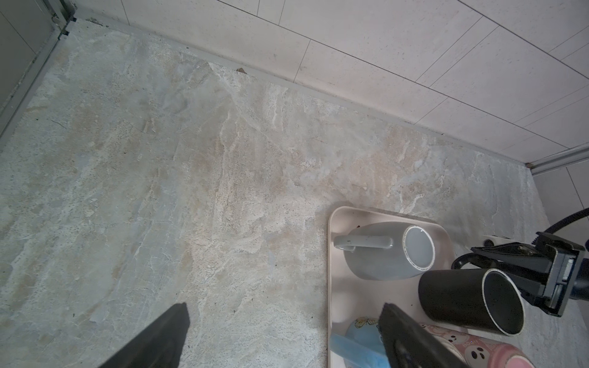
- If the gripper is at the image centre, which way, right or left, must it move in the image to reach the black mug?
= right
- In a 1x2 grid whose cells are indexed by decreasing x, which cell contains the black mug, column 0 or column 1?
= column 0
